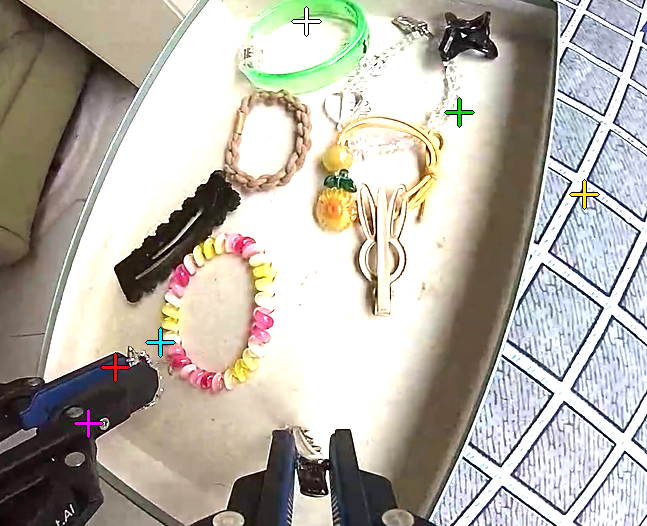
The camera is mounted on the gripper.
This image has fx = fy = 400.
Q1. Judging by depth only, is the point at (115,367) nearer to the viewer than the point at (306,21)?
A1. Yes

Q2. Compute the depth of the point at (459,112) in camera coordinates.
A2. 17.7 cm

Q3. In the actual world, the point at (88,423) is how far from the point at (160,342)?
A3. 8.0 cm

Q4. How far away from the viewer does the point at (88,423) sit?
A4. 11.4 cm

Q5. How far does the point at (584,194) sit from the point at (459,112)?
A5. 6.9 cm

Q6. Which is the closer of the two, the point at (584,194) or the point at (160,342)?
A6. The point at (584,194)

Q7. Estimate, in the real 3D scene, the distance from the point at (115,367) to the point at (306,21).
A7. 22.5 cm

